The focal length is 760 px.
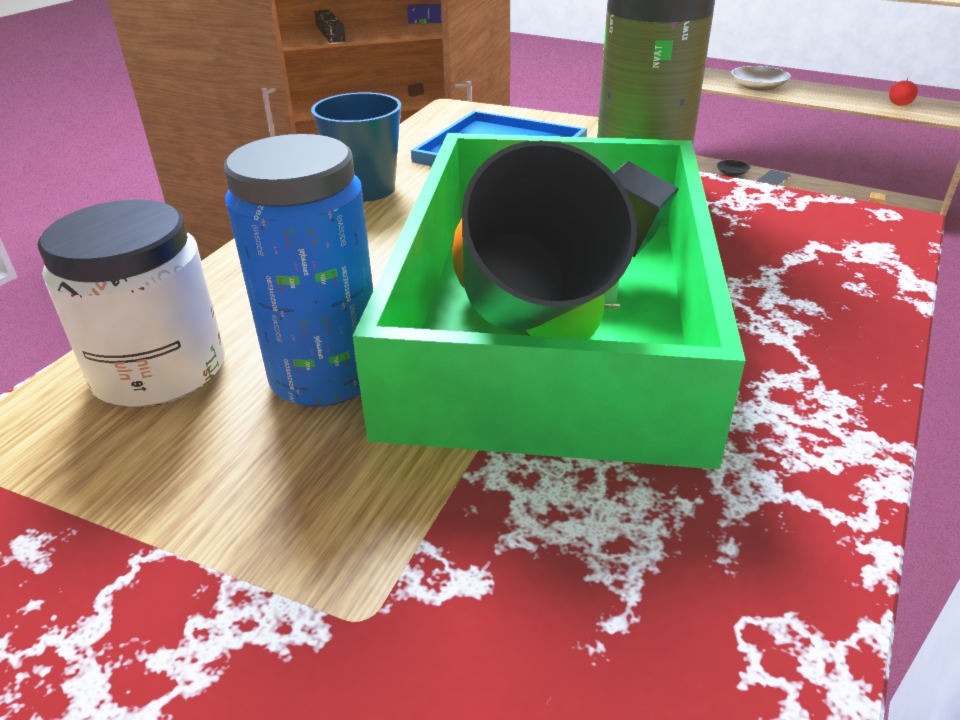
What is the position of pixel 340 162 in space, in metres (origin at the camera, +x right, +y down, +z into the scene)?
(-0.073, -0.103, 0.397)

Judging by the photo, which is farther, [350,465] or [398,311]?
[398,311]

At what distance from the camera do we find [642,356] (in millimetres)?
383

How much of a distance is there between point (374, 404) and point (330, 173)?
0.127 meters

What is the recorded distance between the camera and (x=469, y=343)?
1.287 feet

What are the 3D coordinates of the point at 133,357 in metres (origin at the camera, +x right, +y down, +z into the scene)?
(-0.202, -0.001, 0.444)

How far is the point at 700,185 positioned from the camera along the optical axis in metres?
0.544

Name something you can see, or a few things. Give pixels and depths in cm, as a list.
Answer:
- cup (365, 136): 66.3 cm

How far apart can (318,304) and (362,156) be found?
0.296 metres

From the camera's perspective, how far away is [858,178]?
2413 mm

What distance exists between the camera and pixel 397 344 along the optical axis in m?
0.399

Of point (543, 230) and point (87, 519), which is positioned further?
point (543, 230)

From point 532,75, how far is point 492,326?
10.156 feet

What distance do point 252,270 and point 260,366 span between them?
0.349 feet

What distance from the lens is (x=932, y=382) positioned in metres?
1.580

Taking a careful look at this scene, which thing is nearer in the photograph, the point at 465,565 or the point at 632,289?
the point at 465,565

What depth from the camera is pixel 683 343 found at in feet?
1.681

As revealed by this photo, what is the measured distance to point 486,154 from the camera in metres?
0.634
